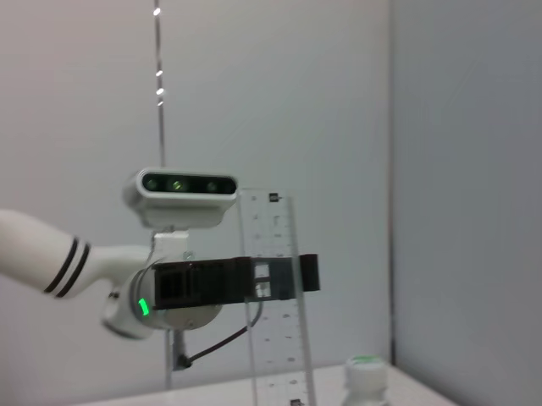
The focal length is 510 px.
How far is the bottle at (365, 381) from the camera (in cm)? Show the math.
True size ≈ 3.0 cm
Edge pixels: (345, 381), (386, 381)
Apparent size = 386 − 345 = 41 px
Depth = focal length × true size / apparent size = 510 × 3.0 / 41 = 37.3 cm
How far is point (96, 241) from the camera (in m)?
0.786
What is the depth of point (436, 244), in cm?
80.1
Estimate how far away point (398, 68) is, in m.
0.899
